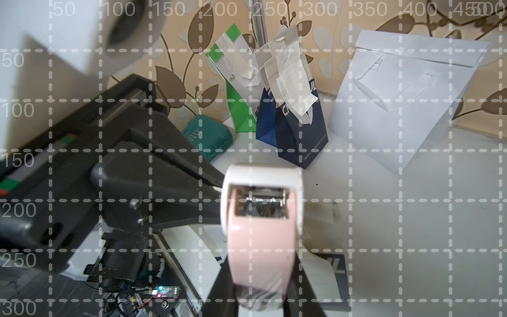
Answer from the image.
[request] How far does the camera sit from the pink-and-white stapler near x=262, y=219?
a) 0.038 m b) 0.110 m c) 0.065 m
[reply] c
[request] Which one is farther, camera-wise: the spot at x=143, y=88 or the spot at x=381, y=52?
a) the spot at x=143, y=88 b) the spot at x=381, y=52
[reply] b
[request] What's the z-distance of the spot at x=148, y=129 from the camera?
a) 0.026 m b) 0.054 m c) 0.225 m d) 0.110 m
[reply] d
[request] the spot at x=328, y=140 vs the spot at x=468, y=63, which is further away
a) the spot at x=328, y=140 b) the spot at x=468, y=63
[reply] a
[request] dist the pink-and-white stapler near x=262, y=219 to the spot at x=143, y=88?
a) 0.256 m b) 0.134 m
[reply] b
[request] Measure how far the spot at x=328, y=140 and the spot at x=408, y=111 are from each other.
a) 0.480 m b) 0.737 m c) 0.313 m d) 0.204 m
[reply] d
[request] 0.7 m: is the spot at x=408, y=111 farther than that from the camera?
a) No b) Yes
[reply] a
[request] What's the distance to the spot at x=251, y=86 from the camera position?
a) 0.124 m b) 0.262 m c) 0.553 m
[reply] c
